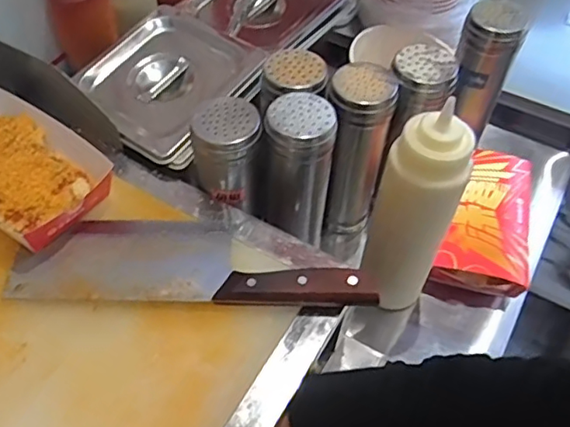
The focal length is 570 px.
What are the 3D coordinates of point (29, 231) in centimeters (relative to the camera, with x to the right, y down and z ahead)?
(-21.4, 1.5, 47.1)

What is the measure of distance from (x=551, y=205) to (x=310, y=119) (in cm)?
41.0

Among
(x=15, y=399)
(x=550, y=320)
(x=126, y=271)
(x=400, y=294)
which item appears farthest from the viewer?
(x=550, y=320)

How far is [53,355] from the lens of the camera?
0.433 metres

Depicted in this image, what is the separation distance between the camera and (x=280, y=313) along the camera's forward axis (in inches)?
17.80

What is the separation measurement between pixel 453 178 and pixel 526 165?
272 millimetres

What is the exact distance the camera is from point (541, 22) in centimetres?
85.0

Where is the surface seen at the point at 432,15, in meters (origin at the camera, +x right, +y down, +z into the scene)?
(0.188, -0.255, 0.745)

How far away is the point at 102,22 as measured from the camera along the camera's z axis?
66.3 cm

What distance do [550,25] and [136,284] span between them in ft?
2.348

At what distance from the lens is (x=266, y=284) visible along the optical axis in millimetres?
455

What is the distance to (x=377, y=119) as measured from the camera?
1.756 ft

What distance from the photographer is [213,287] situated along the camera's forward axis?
0.459m

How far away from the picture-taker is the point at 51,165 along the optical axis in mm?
511

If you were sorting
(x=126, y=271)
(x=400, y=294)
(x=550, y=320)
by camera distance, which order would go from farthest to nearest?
1. (x=550, y=320)
2. (x=400, y=294)
3. (x=126, y=271)

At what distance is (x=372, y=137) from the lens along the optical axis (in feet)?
1.846

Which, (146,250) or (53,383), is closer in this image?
(53,383)

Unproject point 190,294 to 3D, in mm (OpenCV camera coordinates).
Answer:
(-76, 65, 456)

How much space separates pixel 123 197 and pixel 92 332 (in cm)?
13.5

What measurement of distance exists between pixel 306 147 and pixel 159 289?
0.174 metres

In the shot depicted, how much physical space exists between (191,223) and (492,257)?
0.313 meters

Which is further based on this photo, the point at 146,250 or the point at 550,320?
the point at 550,320

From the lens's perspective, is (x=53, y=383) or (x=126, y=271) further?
(x=126, y=271)
